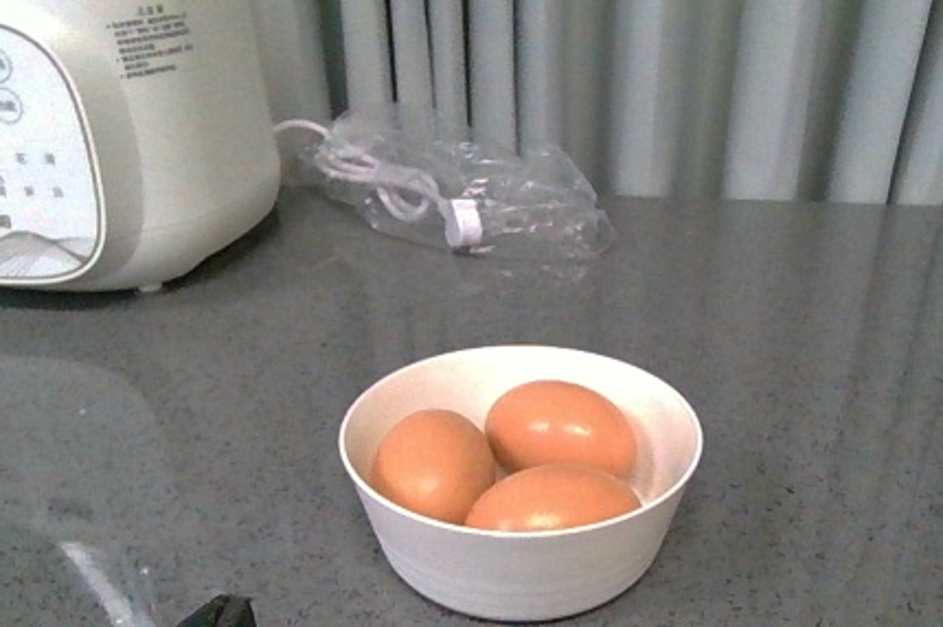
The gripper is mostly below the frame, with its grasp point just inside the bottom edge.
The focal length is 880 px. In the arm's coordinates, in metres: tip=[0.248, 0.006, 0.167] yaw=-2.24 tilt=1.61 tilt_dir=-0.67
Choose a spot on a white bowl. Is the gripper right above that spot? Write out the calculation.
White bowl: pixel (514, 577)
Spot straight below the gripper: below the image
Offset right in the image ~ -0.014 m
Offset up in the image ~ 0.129 m
Image right, in the arm's axes = (cos(yaw), sin(yaw)) = (cos(-2.24), sin(-2.24)) = (-0.620, -0.784)
Image up, in the arm's axes = (-sin(yaw), cos(yaw)) = (0.784, -0.620)
Move = offset right * image right + offset up * image up = -0.014 * (-0.620, -0.784) + 0.129 * (0.784, -0.620) = (0.110, -0.069) m
Goal = tip + move = (0.248, 0.006) + (0.110, -0.069) = (0.358, -0.063) m
Length of the move = sqrt(0.110**2 + (-0.069)**2) = 0.130 m
Lined up (within 0.02 m)? 0.130 >= 0.02, so no
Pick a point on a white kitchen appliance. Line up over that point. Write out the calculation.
White kitchen appliance: pixel (47, 117)
Spot straight below the gripper: below the image
Offset right in the image ~ -0.243 m
Offset up in the image ~ 0.367 m
Image right, in the arm's axes = (cos(yaw), sin(yaw)) = (cos(-2.24), sin(-2.24)) = (-0.620, -0.784)
Image up, in the arm's axes = (-sin(yaw), cos(yaw)) = (0.784, -0.620)
Move = offset right * image right + offset up * image up = -0.243 * (-0.620, -0.784) + 0.367 * (0.784, -0.620) = (0.438, -0.037) m
Goal = tip + move = (0.248, 0.006) + (0.438, -0.037) = (0.686, -0.031) m
Length of the move = sqrt(0.438**2 + (-0.037)**2) = 0.440 m
Lined up before moving (within 0.02 m)? 0.440 >= 0.02, so no
